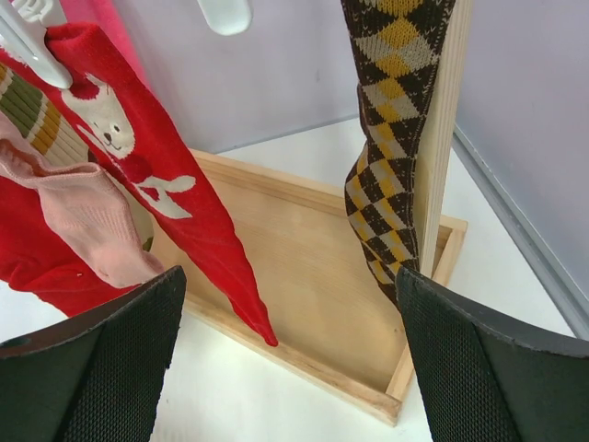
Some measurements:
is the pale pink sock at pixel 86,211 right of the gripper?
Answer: no
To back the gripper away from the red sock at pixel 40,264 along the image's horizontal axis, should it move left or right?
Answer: right
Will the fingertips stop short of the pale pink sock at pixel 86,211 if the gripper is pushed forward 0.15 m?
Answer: no
